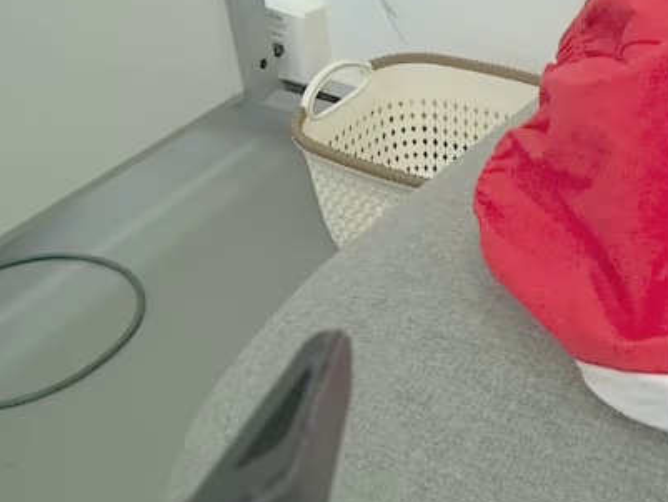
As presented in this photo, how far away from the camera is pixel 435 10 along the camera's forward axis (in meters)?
0.841

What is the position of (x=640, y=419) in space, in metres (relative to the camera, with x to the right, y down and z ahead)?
(0.082, 0.046, 0.211)

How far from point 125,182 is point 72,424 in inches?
12.63

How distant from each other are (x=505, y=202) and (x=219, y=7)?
0.723 meters

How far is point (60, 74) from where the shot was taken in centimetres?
80.0

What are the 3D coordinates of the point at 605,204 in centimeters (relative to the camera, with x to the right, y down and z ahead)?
(7.4, -1.3, 22.0)

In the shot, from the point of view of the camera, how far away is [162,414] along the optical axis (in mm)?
734

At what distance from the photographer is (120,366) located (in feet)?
2.616

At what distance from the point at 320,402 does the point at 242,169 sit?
3.254ft

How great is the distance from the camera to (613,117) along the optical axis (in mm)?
223

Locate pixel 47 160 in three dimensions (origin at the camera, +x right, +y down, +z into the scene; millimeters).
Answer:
(-259, -82, 818)

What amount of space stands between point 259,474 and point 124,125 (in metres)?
0.820

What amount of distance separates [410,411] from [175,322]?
0.620 meters

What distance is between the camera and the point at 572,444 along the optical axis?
218 mm

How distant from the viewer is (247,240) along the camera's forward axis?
0.939 meters

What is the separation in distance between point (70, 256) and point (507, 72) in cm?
50.4

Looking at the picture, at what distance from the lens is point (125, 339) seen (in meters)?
0.827

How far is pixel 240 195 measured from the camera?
40.05 inches
